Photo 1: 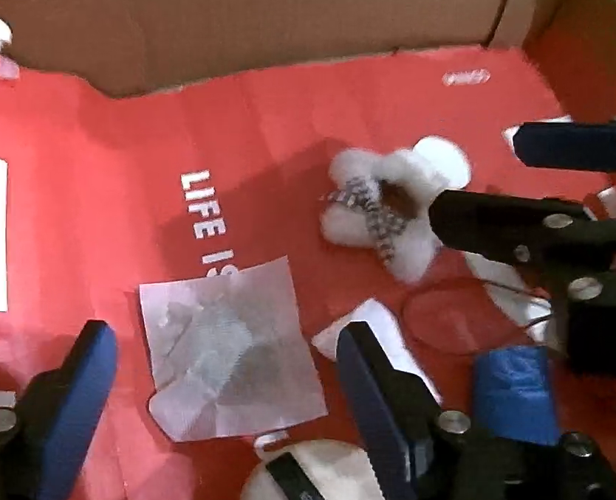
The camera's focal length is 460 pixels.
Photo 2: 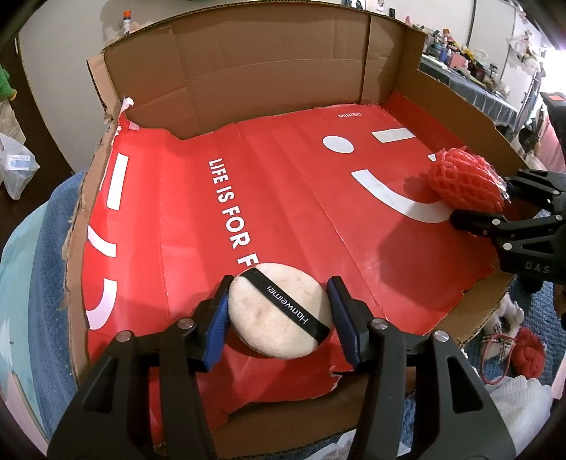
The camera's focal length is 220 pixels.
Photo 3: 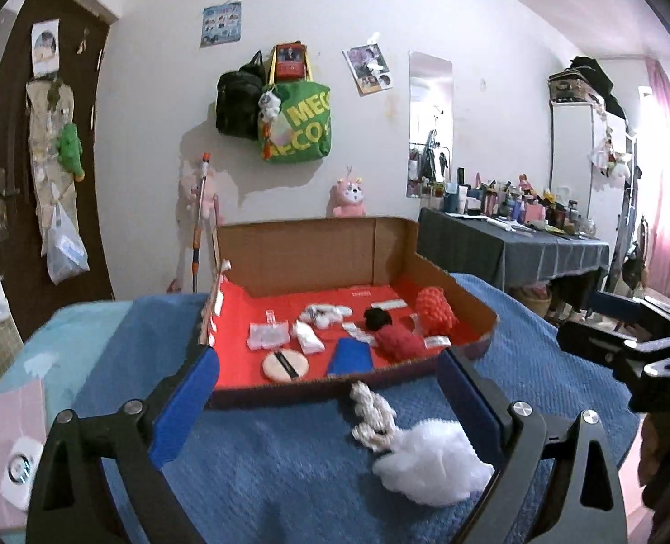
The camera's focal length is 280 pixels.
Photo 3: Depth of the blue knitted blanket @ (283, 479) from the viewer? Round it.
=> 19 cm
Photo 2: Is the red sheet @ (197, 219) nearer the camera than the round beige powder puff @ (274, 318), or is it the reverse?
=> the round beige powder puff
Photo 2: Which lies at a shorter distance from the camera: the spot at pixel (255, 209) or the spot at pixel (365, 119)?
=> the spot at pixel (255, 209)
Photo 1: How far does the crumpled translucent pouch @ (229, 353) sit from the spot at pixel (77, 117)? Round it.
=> 12 cm
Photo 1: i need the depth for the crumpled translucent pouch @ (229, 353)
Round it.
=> 15 cm
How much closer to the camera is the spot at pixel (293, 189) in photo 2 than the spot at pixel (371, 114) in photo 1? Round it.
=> 6 cm
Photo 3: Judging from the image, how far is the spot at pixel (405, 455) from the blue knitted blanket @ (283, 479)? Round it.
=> 10 cm
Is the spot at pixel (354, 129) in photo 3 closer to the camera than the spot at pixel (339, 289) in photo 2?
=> no
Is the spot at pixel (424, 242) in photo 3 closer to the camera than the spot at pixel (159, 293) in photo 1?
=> no
